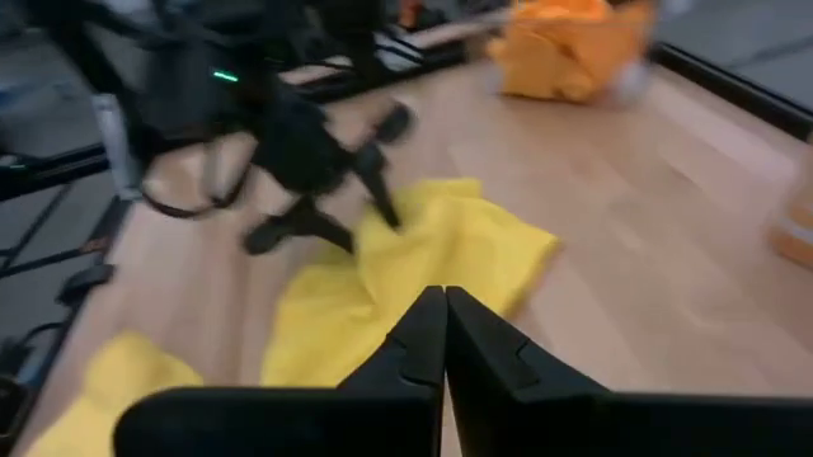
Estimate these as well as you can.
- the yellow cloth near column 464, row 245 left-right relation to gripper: right
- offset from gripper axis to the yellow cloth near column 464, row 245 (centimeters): right by 3.2 and down by 6.8
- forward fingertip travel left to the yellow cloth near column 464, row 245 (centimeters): 19.9
